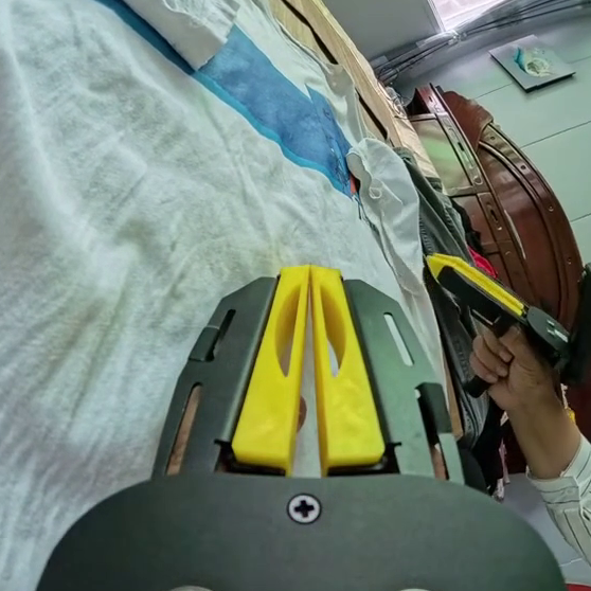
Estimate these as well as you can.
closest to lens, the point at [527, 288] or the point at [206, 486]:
The point at [206, 486].
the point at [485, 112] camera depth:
2.24 m.
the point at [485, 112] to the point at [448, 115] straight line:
0.46 m.
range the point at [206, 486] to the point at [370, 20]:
3.79 m.
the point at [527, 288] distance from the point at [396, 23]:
3.04 m.
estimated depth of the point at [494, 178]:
2.08 m.
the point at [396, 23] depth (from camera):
2.31 m.
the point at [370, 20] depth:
2.29 m.
